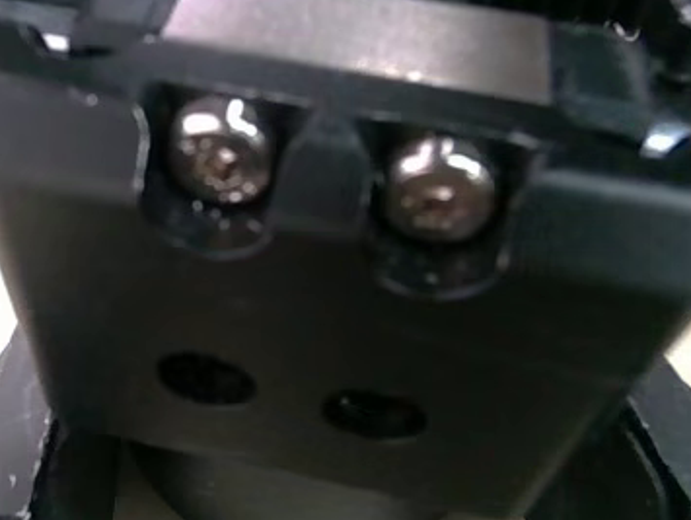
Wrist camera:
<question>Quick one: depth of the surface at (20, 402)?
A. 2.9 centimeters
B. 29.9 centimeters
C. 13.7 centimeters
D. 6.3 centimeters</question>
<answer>D</answer>
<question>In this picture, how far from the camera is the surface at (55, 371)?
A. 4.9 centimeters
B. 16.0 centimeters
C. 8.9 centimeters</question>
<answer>A</answer>
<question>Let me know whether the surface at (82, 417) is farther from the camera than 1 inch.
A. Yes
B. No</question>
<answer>A</answer>
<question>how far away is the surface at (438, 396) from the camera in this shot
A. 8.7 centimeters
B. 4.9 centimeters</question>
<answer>B</answer>
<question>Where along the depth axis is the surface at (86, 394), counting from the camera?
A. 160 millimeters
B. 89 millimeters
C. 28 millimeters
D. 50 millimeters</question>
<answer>D</answer>
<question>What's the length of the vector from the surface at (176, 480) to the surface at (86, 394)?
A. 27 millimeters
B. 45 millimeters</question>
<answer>A</answer>
